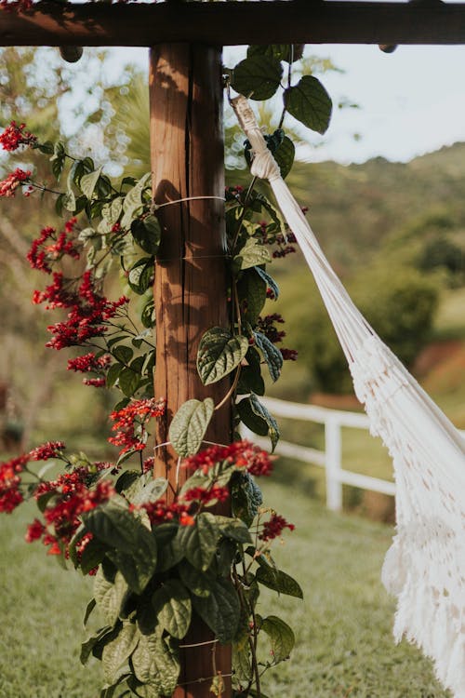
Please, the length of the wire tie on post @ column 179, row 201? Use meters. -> 0.16 m
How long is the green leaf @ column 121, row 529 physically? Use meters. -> 0.15 m
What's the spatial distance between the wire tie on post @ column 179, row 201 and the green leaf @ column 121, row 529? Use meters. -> 0.71 m
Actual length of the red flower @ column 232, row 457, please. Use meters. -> 0.16 m
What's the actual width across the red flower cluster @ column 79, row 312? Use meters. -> 0.20 m
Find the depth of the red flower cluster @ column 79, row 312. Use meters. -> 2.28 m
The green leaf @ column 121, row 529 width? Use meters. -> 0.07 m
